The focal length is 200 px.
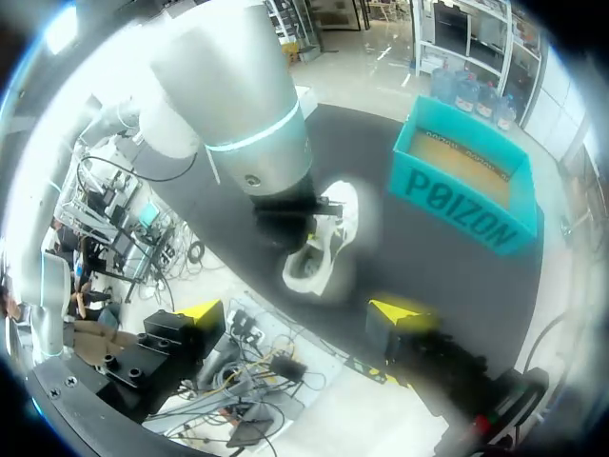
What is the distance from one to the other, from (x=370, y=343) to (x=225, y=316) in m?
1.061

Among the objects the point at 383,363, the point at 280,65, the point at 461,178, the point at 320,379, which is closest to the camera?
the point at 280,65

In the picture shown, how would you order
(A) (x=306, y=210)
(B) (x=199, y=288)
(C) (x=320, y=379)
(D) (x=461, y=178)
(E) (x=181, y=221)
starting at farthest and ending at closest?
(E) (x=181, y=221)
(B) (x=199, y=288)
(C) (x=320, y=379)
(D) (x=461, y=178)
(A) (x=306, y=210)

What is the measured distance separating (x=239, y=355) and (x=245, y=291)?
1.442 ft

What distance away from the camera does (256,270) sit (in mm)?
518

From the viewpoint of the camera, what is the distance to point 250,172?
172mm

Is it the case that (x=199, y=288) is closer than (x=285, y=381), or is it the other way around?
(x=285, y=381)

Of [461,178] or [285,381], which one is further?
[285,381]

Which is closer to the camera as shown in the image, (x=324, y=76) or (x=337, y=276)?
(x=337, y=276)

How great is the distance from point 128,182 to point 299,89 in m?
3.575

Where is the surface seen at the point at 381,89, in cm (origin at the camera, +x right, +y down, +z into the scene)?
(97.2, -164.2, 176.7)

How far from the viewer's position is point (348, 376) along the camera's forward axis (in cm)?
91.4

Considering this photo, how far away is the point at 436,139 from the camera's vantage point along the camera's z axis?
493 mm

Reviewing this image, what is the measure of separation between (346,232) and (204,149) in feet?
2.503

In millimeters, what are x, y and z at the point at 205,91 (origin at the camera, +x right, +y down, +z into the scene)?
(-58, -87, 94)

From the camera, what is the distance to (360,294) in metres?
0.424

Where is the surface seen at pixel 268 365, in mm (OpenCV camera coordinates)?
(-167, 775, 968)

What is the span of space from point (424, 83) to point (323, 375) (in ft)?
10.487

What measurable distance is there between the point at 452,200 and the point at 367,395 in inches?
45.34

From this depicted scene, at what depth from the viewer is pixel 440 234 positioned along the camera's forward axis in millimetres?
412

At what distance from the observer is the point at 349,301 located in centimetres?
42.6

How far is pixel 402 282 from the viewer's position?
0.405 metres

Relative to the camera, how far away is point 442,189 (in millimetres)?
346
